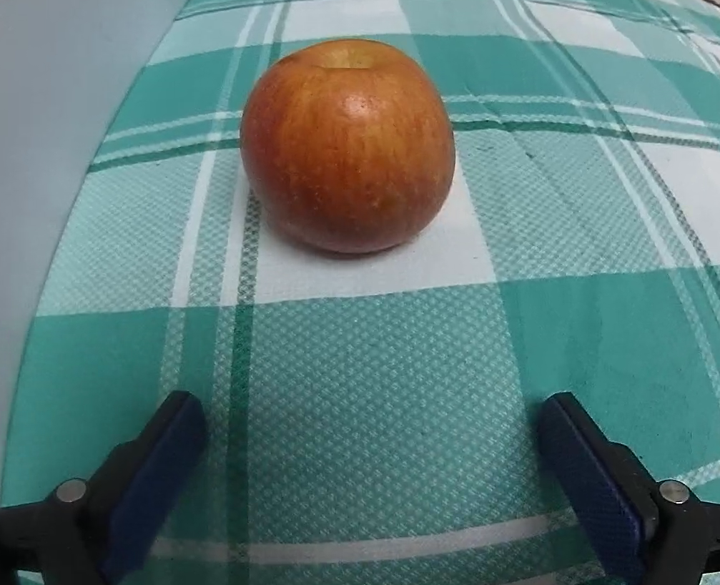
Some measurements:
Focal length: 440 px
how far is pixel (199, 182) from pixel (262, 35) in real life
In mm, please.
135 millimeters

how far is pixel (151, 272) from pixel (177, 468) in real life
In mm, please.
76 millimeters

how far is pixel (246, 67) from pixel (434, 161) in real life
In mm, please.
155 millimeters

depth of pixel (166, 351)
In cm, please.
12.6 centimeters

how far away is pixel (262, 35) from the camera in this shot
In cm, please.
23.6 centimeters

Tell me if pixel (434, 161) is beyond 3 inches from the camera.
yep

